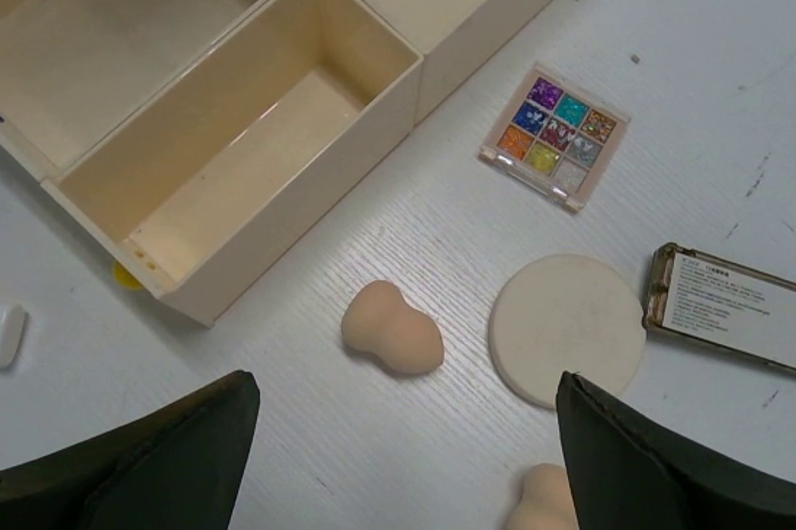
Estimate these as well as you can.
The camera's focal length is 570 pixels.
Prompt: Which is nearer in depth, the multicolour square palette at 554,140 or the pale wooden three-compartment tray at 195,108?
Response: the pale wooden three-compartment tray

